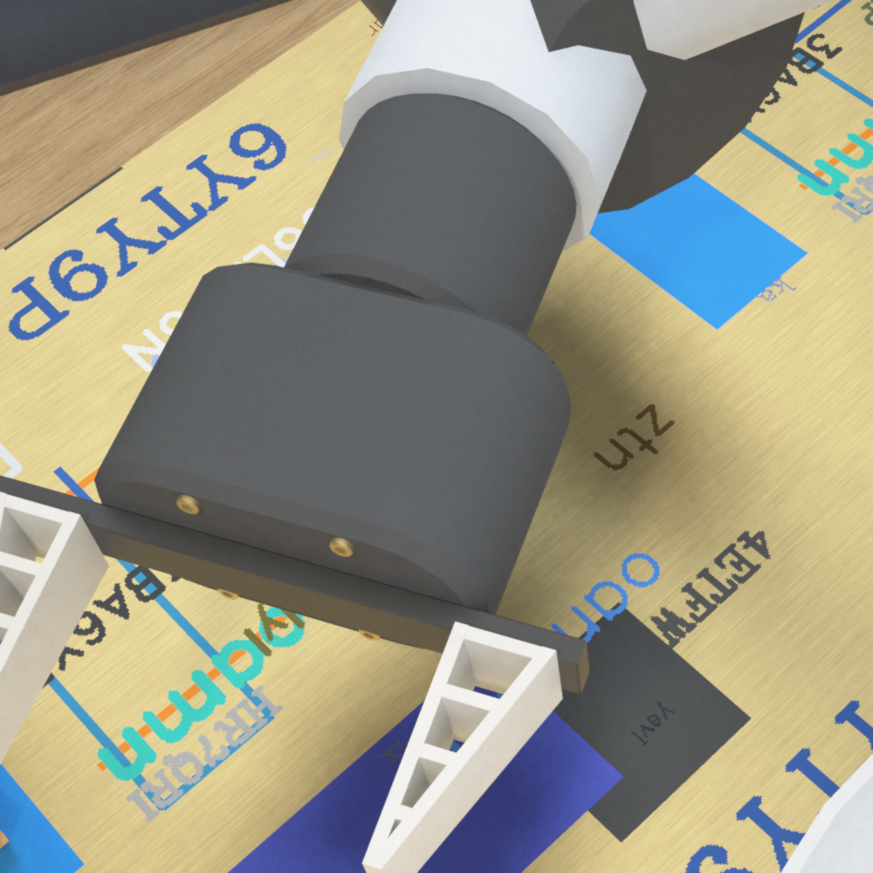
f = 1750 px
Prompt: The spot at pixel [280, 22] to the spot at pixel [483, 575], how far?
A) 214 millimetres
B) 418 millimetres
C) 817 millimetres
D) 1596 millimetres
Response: D

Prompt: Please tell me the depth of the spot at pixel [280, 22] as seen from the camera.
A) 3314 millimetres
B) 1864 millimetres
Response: B

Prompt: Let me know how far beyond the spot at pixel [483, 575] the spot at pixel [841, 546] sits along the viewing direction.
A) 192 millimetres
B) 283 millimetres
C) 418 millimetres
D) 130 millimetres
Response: D

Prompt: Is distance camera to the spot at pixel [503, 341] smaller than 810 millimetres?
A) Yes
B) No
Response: A

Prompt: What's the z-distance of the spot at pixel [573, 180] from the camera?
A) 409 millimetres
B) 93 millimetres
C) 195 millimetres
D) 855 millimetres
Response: A

